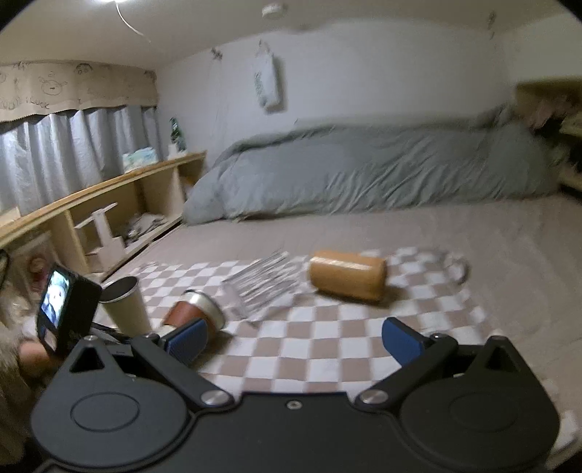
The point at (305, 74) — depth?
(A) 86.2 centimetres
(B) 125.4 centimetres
B
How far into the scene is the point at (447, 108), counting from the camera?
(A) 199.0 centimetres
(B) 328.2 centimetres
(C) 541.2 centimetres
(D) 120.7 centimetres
D
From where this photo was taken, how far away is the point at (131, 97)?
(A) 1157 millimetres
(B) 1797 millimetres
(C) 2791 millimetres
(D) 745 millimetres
A
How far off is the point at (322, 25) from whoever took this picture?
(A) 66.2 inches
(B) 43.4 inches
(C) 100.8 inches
B
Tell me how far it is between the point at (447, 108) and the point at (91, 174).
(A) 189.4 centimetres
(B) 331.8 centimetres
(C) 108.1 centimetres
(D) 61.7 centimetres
A
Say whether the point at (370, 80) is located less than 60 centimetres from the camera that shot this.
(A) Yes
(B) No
B
